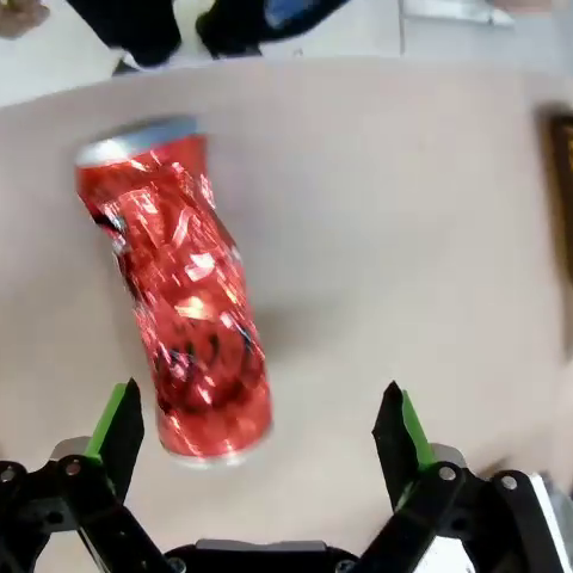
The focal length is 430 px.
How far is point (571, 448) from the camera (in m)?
0.300
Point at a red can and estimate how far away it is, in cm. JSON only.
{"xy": [185, 327], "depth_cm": 15.4}
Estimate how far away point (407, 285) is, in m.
0.216
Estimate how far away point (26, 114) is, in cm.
16.4
